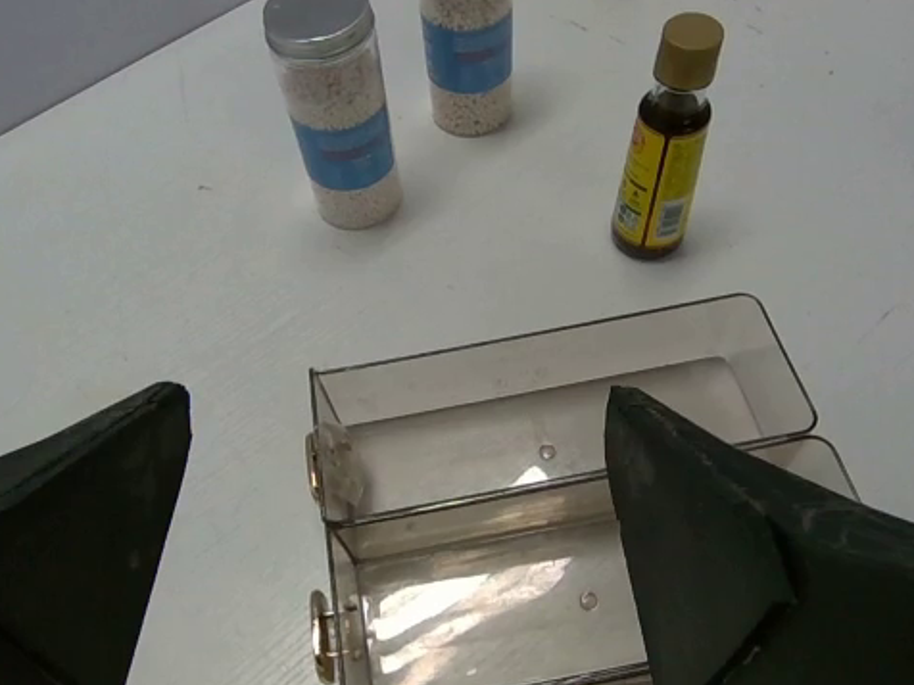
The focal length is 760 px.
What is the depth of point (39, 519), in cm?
9.5
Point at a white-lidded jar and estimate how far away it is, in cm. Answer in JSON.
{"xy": [321, 18], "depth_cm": 38.7}
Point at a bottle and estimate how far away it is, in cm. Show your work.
Position in the image: (674, 110)
Edge pixels: (635, 128), (704, 144)
Apparent size = √((704 − 635)² + (144 − 128)²) = 71 px
Real size ≈ 3.7 cm
Distance = focal length × real size ÷ apparent size = 760 × 3.7 ÷ 71 = 39.6 cm
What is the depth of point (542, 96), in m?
0.56
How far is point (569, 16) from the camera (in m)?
0.60
